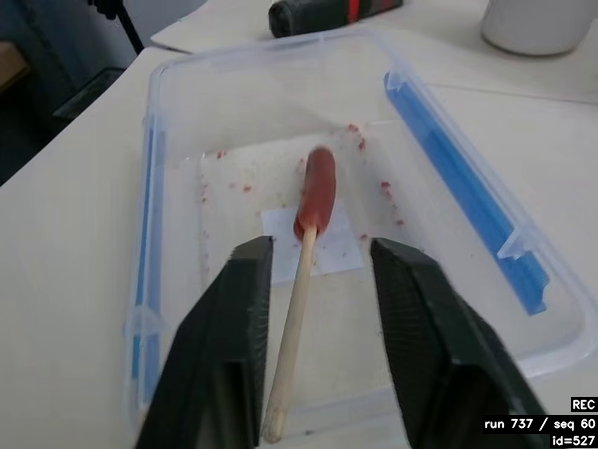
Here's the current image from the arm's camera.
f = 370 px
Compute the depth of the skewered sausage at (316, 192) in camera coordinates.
I'd estimate 187 millimetres.
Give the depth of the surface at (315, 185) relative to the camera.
The depth is 192 millimetres.
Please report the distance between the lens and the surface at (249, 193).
Roughly 245 millimetres.
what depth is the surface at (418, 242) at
It's 210 millimetres away.
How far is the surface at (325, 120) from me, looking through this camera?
I'd say 276 millimetres.
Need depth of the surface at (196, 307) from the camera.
About 70 millimetres from the camera.
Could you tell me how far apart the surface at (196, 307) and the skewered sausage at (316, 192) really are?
They're about 126 millimetres apart.
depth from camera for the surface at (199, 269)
Approximately 209 millimetres.
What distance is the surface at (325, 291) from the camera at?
198 millimetres from the camera.
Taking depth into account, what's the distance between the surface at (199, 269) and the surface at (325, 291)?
approx 72 millimetres
